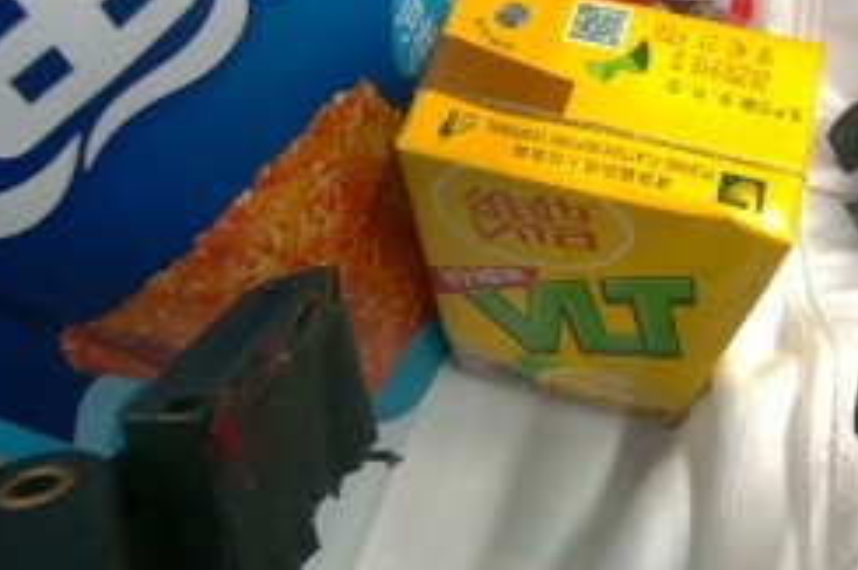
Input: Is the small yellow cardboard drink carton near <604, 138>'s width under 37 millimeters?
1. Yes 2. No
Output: 2
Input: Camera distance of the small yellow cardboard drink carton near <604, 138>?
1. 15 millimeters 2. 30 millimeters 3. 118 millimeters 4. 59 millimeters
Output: 3
